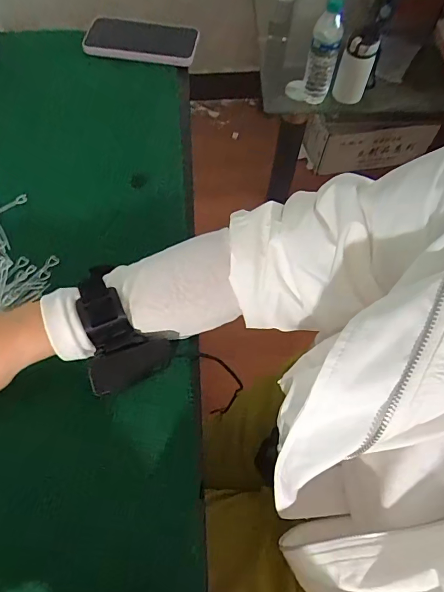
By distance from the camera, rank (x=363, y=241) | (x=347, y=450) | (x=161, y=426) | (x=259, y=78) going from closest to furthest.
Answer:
1. (x=347, y=450)
2. (x=363, y=241)
3. (x=161, y=426)
4. (x=259, y=78)

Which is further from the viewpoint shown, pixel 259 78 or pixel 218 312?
pixel 259 78

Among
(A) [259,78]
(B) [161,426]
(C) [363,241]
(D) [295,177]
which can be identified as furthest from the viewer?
(A) [259,78]

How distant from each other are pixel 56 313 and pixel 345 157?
1258 mm

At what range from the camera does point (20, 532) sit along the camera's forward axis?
1.031 feet

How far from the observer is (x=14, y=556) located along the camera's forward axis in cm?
30.7

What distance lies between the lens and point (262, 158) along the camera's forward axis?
56.97 inches

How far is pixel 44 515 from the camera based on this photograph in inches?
12.58

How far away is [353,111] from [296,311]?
0.841m

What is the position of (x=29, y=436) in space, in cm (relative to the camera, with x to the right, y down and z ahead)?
(-16.0, 11.7, 33.9)

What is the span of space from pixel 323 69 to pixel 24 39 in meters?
0.644

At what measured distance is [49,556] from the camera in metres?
0.307

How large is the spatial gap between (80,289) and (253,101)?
1.397 m

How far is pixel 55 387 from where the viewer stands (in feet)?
1.147

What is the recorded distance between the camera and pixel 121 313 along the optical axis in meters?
0.338

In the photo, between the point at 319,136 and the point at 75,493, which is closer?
the point at 75,493

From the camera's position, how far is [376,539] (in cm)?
27.8

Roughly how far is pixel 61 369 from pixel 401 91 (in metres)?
1.071

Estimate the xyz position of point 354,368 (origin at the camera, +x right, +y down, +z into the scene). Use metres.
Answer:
(0.074, 0.041, 0.228)

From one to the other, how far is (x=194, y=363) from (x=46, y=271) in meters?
0.181

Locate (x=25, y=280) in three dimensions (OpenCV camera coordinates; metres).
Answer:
(-0.196, -0.015, 0.406)

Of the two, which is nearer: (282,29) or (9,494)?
(9,494)

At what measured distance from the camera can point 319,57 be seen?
0.898m
